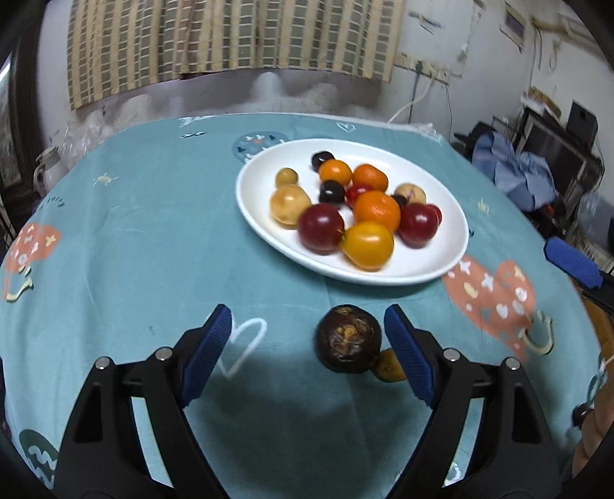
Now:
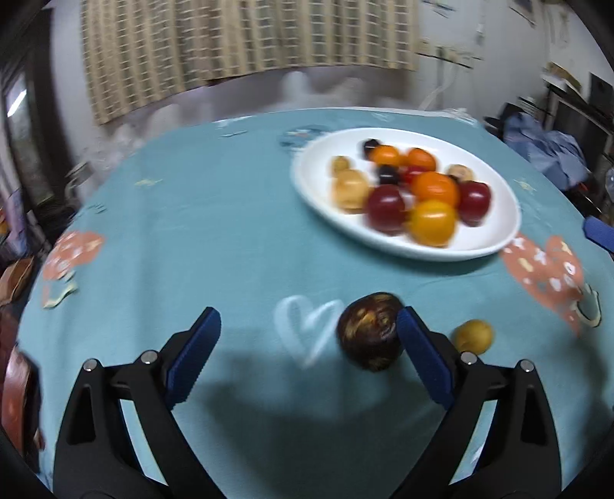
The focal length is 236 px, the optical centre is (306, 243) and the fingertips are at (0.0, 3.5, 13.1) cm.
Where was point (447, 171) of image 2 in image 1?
[396, 190]
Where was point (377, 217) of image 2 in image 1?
[309, 236]
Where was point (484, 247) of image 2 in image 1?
[423, 272]
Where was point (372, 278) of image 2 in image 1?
[301, 298]
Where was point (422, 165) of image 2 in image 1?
[371, 182]
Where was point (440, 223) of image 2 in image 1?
[375, 247]
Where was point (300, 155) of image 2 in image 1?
[248, 164]
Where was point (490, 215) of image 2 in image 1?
[435, 238]
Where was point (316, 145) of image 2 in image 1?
[264, 154]
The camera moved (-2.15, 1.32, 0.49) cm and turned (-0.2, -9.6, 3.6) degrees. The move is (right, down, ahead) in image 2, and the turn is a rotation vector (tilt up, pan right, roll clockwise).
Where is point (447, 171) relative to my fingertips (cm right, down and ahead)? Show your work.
In image 1: (396, 190)
Lens distortion: too large to triangulate
Depth ~ 23.3 cm
Right of the camera ~ 16.5 cm
Down from the camera ~ -8.5 cm
Offset = (right, down, depth) - fingertips = (16.5, -8.5, 23.3) - (0.0, 3.5, 13.1) = (16.5, -12.0, 10.2) cm
Would closing now pinch that exact spot? no
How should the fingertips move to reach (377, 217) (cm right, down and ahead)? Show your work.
In image 1: (309, 236)
Lens distortion: too large to triangulate
Depth ~ 17.7 cm
Right of the camera = (x - centre x) * depth / focal length = (377 - 306) * 17.7 / 236 = 5.3 cm
Down from the camera = (y - centre y) * depth / focal length = (217 - 243) * 17.7 / 236 = -1.9 cm
Offset = (right, down, depth) - fingertips = (5.3, -1.9, 17.7) - (0.0, 3.5, 13.1) = (5.3, -5.4, 4.6) cm
Would closing now pinch that exact spot? no
